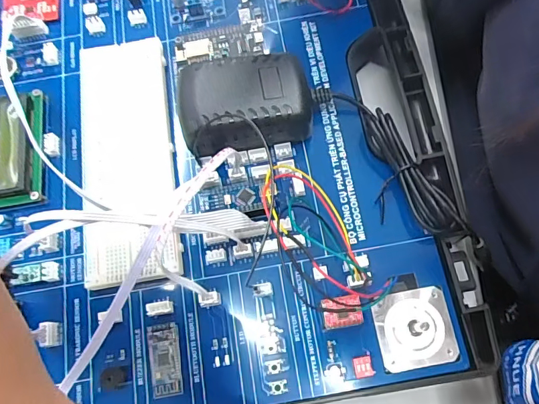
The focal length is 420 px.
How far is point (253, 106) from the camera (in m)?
0.237
